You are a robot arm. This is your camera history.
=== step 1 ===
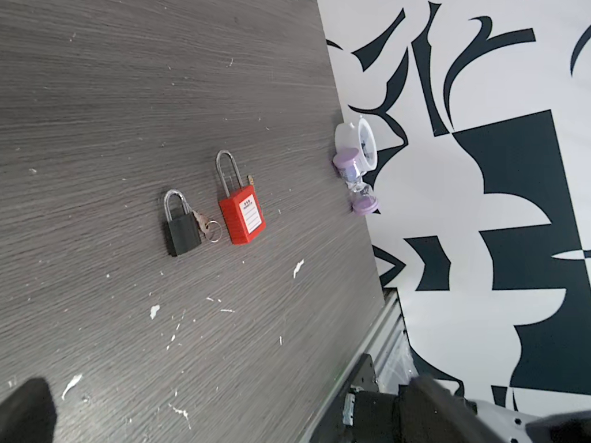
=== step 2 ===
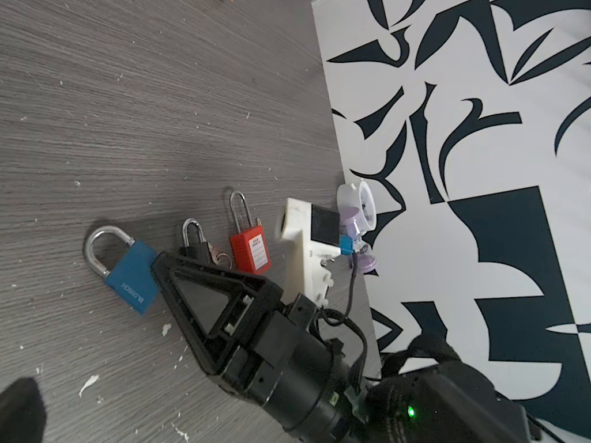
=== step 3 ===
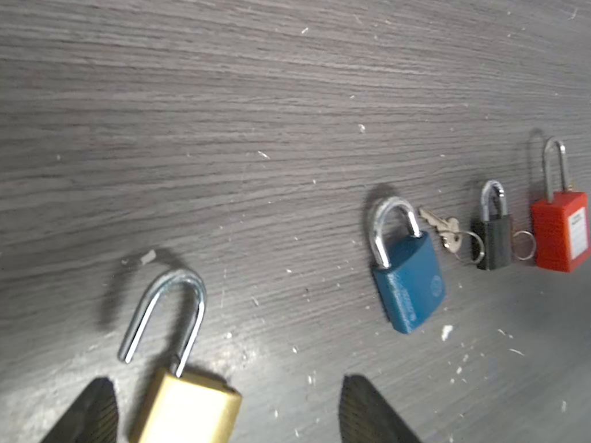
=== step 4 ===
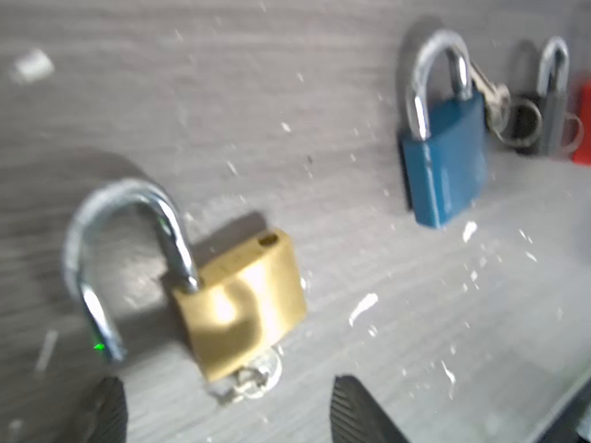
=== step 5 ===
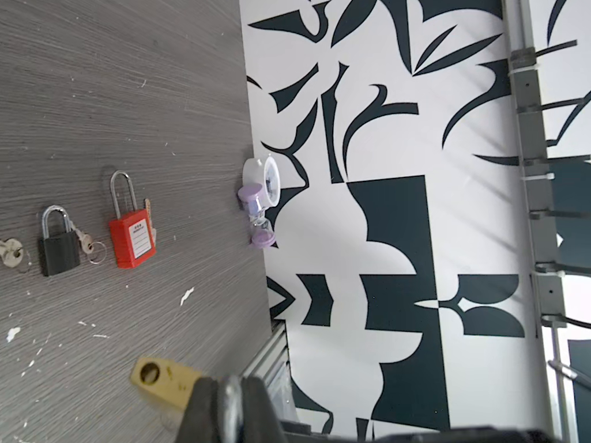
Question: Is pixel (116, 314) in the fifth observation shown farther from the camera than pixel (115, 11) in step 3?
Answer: Yes

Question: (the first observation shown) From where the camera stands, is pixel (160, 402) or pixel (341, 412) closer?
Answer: pixel (160, 402)

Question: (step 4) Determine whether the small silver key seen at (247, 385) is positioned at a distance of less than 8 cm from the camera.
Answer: No

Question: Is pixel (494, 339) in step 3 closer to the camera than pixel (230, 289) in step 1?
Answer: Yes

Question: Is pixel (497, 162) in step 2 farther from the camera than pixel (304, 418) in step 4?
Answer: Yes

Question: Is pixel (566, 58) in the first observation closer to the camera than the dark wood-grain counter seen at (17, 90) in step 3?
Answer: No

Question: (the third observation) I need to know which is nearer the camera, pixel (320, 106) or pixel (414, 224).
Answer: pixel (320, 106)

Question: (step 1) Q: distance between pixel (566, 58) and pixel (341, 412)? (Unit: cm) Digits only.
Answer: 57.4

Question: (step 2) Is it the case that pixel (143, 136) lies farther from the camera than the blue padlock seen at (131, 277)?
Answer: Yes

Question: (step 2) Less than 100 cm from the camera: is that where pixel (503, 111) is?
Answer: Yes

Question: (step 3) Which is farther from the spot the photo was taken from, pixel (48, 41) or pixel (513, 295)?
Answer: pixel (513, 295)

